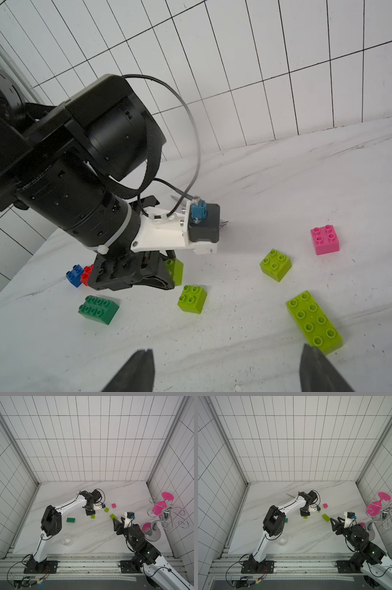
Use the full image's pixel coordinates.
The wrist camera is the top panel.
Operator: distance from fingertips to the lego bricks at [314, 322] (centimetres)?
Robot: I'd put it at 21.9 centimetres.
